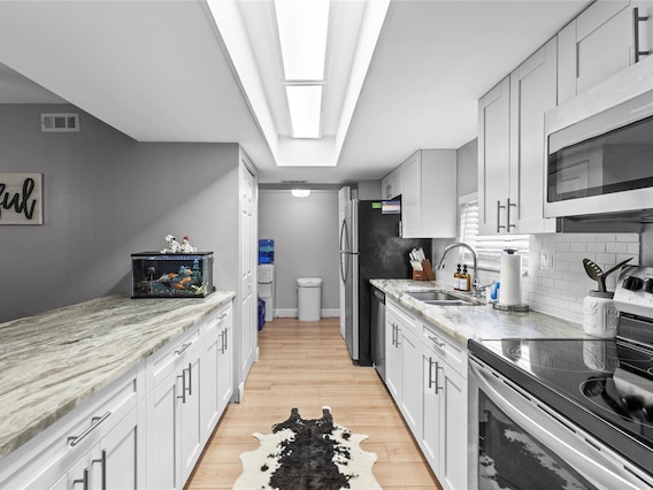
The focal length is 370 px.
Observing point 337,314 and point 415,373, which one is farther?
point 337,314

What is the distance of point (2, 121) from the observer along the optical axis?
300cm

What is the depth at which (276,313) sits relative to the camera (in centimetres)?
671

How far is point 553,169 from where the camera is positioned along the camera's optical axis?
56.8 inches

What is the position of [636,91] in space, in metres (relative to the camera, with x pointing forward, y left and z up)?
(1.07, -0.85, 0.42)

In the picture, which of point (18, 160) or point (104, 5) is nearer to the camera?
point (104, 5)

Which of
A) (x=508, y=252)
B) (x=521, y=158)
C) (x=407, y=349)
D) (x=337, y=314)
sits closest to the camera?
(x=521, y=158)

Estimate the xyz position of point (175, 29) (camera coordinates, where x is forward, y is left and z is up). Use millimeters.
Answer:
(1492, 613, 872)

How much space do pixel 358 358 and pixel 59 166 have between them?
11.1 ft

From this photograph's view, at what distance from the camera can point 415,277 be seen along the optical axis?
13.0ft

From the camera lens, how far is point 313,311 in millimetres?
6417

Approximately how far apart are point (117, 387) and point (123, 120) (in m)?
2.01

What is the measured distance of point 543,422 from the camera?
1.06 meters

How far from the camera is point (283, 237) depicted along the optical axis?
22.1 ft

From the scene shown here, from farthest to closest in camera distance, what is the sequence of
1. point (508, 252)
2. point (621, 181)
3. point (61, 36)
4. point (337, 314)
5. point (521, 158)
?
point (337, 314) > point (508, 252) > point (521, 158) > point (61, 36) > point (621, 181)

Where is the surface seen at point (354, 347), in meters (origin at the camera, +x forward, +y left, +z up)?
(4.14, -0.31, -1.14)

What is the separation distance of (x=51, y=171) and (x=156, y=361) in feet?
7.94

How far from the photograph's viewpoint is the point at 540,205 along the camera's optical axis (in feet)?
5.57

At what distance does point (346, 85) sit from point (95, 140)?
2126 mm

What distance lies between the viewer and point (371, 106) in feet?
7.75

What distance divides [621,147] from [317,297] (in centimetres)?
551

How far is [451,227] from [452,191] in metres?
0.34

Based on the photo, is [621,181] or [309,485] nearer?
[621,181]
